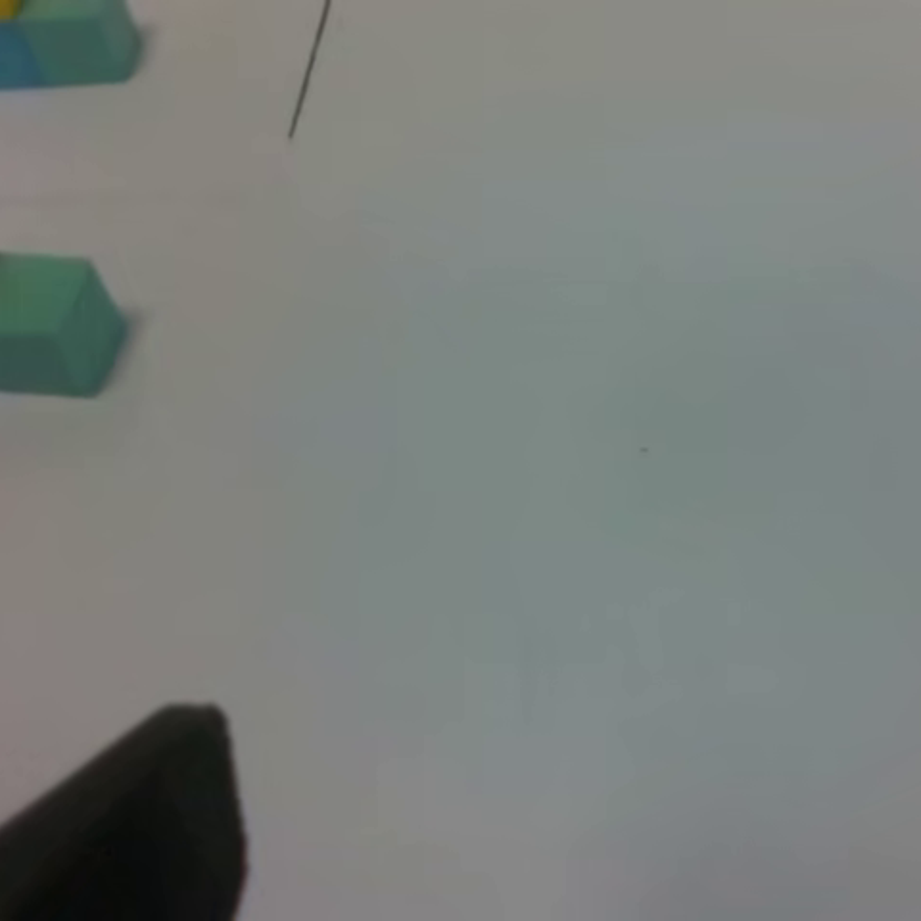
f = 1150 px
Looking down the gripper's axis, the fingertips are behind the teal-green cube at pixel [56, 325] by 12.9 inches.
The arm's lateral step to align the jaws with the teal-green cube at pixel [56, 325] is 8.2 inches to the left.
